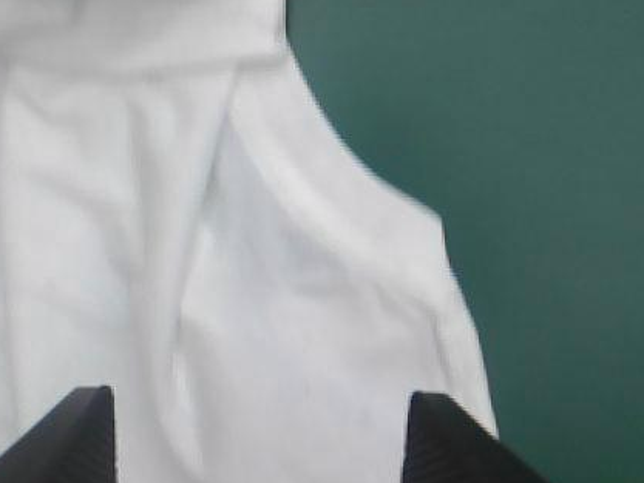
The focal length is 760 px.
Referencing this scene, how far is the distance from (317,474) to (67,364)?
8.7 cm

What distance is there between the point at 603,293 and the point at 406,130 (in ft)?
0.246

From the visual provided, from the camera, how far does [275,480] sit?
0.247m

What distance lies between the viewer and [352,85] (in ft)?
0.757

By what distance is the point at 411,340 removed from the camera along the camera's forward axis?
0.240 metres

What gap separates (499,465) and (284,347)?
149 mm

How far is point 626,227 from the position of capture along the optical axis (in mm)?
232

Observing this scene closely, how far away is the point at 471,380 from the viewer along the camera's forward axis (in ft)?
0.788

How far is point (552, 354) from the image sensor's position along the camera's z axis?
0.781 feet

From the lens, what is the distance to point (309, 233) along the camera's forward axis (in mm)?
237

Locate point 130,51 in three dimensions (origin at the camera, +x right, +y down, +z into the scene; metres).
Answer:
(-0.059, -0.059, 0.232)

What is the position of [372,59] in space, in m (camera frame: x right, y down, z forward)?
(0.015, -0.054, 0.229)

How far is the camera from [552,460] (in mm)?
242

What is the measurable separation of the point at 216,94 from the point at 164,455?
0.389ft

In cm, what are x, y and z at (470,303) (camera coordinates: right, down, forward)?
(4.5, 1.9, 23.7)

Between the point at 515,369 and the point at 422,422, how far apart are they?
0.137 metres

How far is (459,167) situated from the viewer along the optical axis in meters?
0.232

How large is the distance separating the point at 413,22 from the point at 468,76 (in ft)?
0.074
